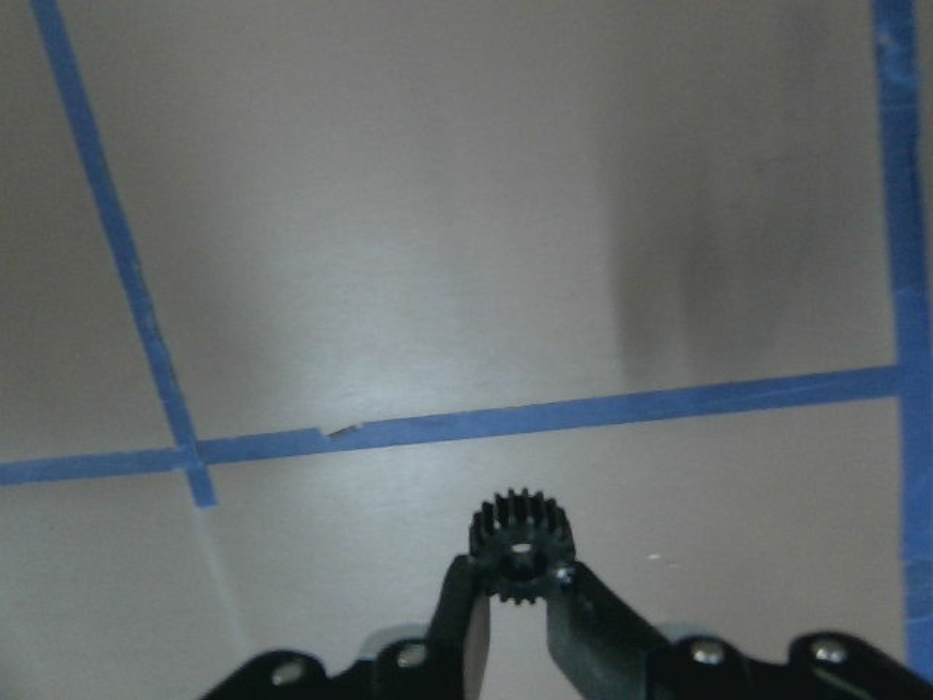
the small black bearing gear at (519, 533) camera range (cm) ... 14.7
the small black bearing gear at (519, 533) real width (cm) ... 2.2
